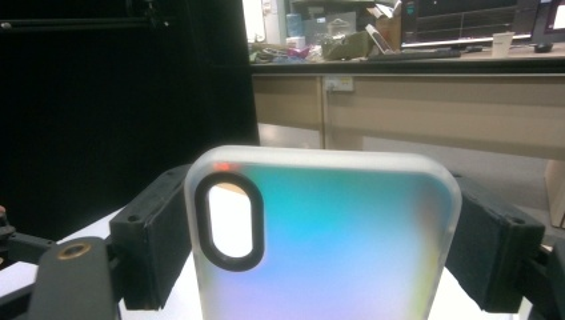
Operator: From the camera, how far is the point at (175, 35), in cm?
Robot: 140.4cm
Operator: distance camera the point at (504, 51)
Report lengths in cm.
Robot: 123.5cm
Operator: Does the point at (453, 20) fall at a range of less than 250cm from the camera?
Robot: yes
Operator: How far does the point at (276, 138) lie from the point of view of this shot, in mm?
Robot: 2809mm
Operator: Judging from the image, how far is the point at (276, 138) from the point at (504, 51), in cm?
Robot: 188.9cm
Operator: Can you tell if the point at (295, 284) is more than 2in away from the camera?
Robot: yes
